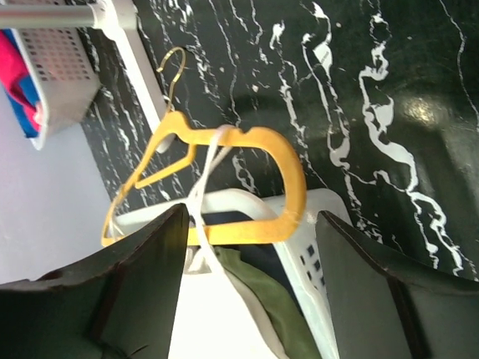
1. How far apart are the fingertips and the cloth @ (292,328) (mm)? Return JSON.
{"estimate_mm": 93}
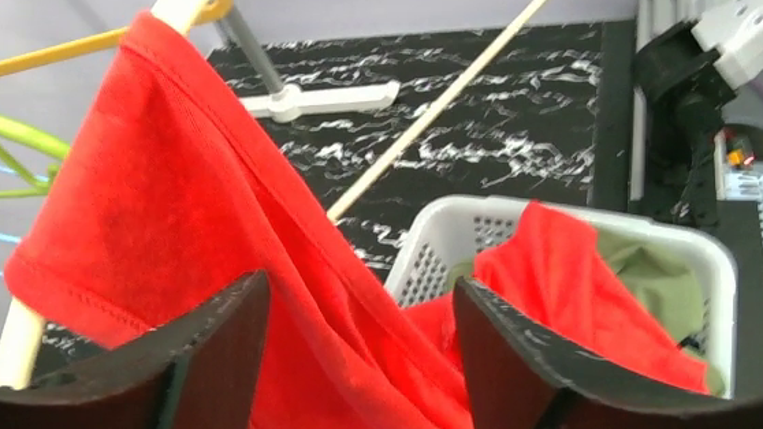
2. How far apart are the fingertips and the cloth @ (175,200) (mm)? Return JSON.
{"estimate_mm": 55}
